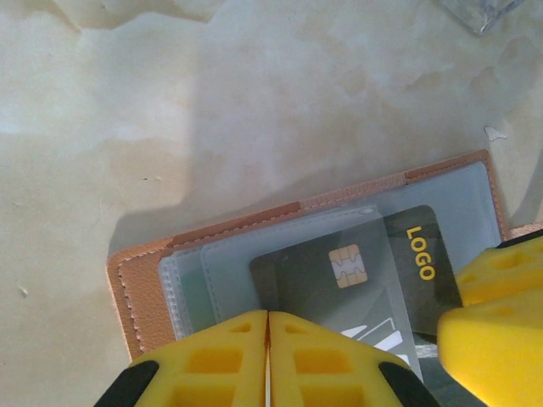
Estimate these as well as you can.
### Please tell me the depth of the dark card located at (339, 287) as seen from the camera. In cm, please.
The dark card located at (339, 287) sits about 9.5 centimetres away.

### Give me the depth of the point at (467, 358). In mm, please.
Maybe 77 millimetres.

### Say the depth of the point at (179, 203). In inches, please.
Roughly 3.7 inches from the viewpoint.

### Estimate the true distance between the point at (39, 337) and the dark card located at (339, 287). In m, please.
Straight line: 0.078 metres.

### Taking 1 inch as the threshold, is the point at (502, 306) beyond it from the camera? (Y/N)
Y

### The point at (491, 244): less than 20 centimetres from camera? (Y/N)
Y

